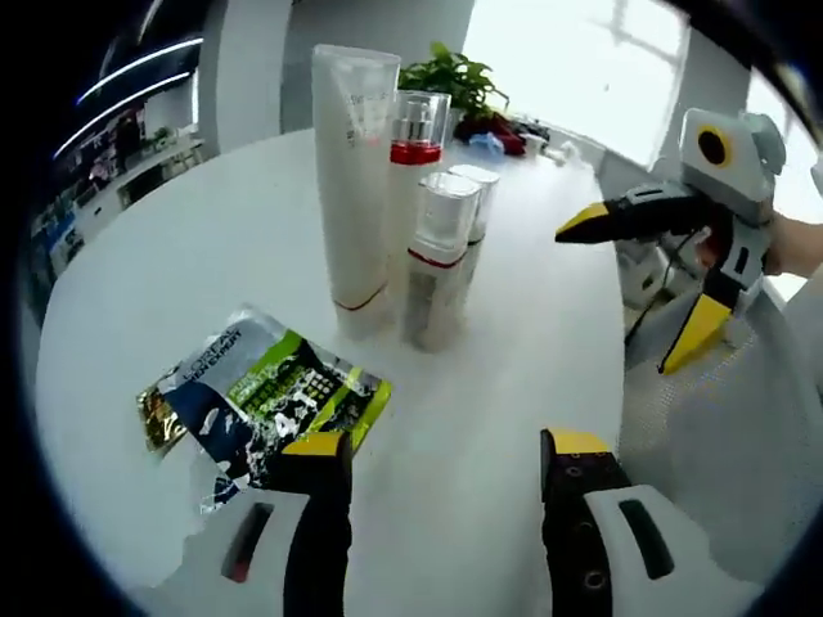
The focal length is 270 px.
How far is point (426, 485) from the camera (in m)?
0.14
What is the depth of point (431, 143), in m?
0.15
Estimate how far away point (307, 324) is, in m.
0.20
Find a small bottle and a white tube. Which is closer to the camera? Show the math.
Small bottle: at (439, 244), depth ≈ 13.4 cm
White tube: at (352, 135), depth ≈ 9.7 cm
Depths: 9.7 < 13.4
Closer: white tube
